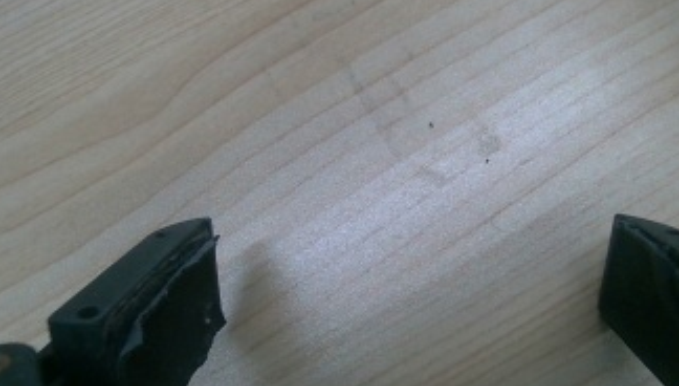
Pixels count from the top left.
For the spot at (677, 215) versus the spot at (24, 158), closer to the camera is the spot at (677, 215).
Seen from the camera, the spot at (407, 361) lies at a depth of 10 centimeters.
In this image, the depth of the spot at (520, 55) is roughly 12 centimeters.
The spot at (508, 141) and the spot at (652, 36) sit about 5 centimeters from each other.
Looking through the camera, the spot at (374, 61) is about 12 centimeters away.
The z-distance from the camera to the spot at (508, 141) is 11 centimeters.
